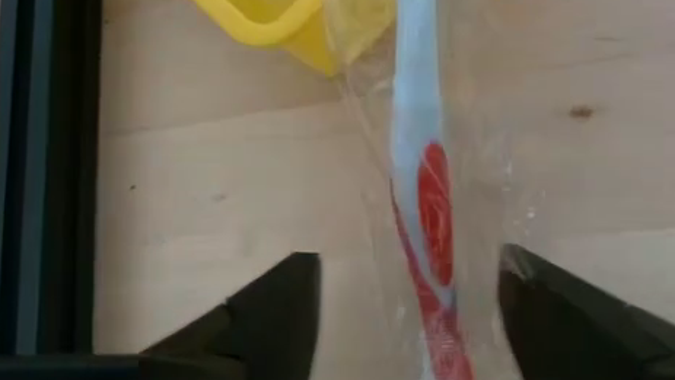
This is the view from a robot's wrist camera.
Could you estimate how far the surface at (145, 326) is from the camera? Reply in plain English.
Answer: From where the picture was taken, the surface at (145, 326) is about 146 millimetres away.
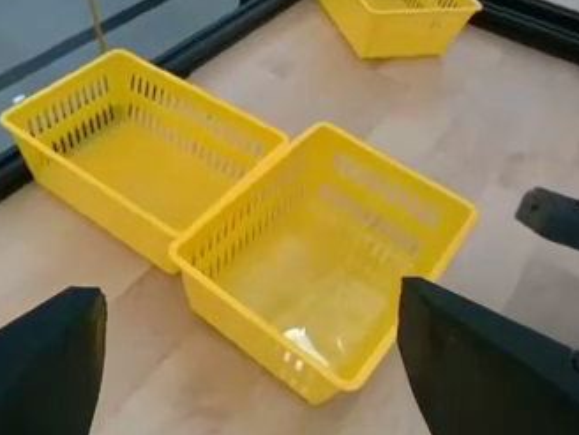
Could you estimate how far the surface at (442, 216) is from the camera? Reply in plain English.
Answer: From where the picture was taken, the surface at (442, 216) is about 360 millimetres away.
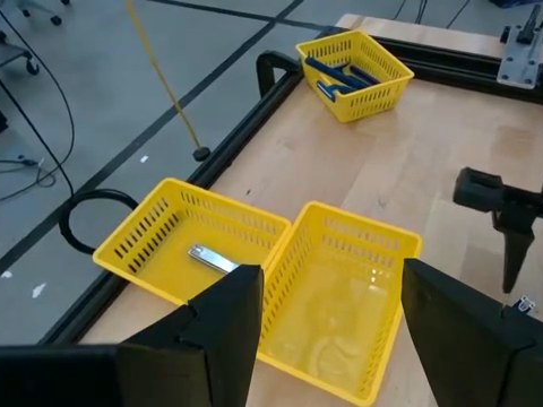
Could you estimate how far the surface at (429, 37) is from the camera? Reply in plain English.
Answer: From where the picture was taken, the surface at (429, 37) is about 618 millimetres away.
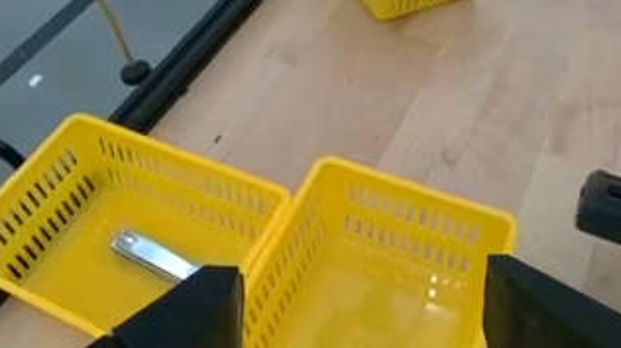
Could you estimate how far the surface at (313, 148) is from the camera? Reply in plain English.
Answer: From where the picture was taken, the surface at (313, 148) is about 430 millimetres away.
